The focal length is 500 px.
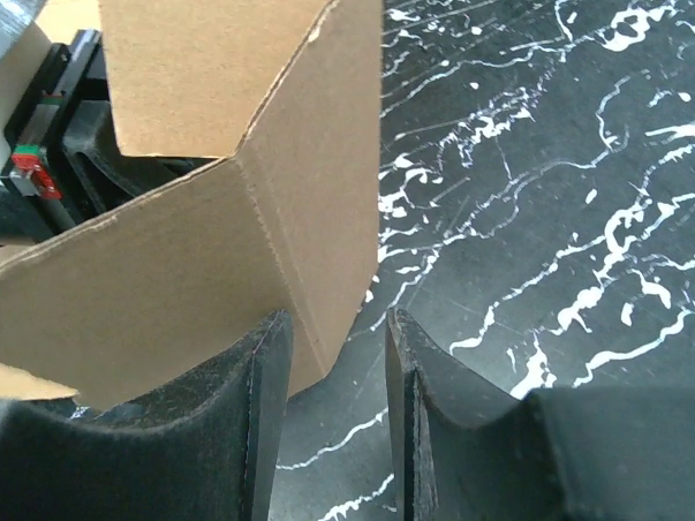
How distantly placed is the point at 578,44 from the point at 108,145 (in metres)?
0.294

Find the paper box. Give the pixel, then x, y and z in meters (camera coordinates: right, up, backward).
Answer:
[195,255], at (-0.035, 0.001, -0.115)

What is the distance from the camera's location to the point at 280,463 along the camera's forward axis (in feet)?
0.775

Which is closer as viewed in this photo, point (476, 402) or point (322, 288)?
point (476, 402)

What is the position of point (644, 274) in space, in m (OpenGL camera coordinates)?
(0.154, -0.007, -0.252)

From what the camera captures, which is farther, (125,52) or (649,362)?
(649,362)

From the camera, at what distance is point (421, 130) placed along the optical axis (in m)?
0.306

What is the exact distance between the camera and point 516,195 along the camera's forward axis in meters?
0.280

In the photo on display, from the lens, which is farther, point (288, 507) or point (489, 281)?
point (489, 281)

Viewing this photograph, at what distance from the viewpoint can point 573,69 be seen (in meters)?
0.312

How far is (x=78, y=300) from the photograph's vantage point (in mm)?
117

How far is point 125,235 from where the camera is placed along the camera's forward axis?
0.345 ft

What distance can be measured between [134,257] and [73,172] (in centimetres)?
8.3

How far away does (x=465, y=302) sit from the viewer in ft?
0.845

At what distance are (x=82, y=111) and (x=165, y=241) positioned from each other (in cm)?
8.9

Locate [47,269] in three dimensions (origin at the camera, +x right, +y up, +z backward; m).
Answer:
(-0.064, -0.002, -0.108)

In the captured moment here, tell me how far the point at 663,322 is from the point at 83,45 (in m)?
0.284

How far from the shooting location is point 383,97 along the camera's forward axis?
319 mm
